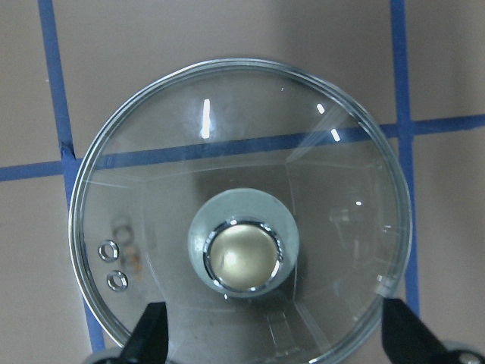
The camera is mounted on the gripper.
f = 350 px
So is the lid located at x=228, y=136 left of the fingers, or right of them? left
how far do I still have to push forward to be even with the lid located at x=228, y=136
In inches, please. 4.2 inches
